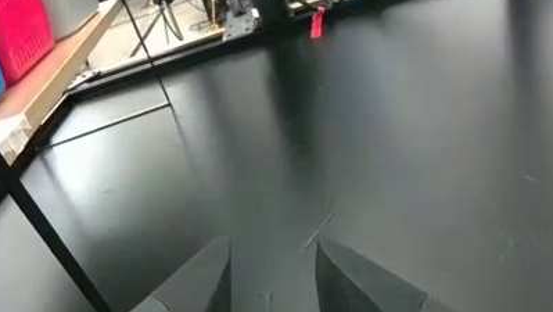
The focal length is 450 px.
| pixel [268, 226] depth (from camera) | 27.8 cm |
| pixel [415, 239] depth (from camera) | 24.1 cm |
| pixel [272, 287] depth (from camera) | 24.0 cm |
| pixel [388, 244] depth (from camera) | 24.3 cm |
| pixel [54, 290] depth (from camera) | 28.6 cm |
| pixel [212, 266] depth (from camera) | 8.6 cm |
